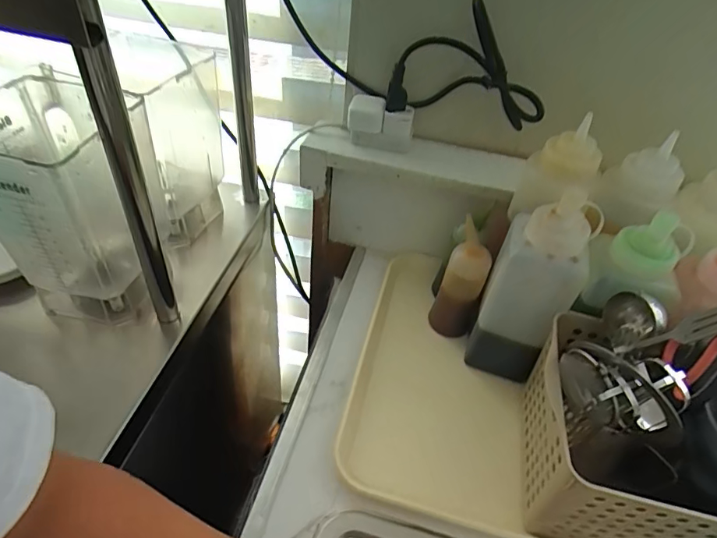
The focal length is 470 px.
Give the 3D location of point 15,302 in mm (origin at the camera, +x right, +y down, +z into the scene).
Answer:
(-389, 38, 529)

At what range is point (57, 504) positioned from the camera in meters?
0.28

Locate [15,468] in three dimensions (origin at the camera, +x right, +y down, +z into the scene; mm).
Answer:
(-191, 111, 260)

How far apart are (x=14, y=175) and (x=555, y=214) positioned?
46.4cm

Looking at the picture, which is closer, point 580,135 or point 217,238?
point 580,135

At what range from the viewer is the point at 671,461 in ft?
1.33

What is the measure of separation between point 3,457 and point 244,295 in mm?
721

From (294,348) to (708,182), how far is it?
91.0cm

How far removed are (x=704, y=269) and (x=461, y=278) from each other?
0.749ft

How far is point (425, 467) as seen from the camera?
0.49 m

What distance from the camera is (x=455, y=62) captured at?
52.7 centimetres

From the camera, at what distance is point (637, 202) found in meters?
0.46

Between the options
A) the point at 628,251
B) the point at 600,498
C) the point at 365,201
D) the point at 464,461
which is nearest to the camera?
the point at 600,498

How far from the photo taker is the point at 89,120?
492 millimetres

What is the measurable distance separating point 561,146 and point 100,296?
494 millimetres

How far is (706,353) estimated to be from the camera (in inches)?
15.64

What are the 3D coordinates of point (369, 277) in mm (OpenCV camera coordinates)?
(16, 12, 651)

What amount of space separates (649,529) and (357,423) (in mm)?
272

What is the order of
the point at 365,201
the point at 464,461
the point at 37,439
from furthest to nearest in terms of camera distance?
the point at 365,201
the point at 464,461
the point at 37,439

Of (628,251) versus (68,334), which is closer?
(628,251)

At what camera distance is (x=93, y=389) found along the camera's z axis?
564 millimetres

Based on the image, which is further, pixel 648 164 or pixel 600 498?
pixel 648 164

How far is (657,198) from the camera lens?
46.5cm
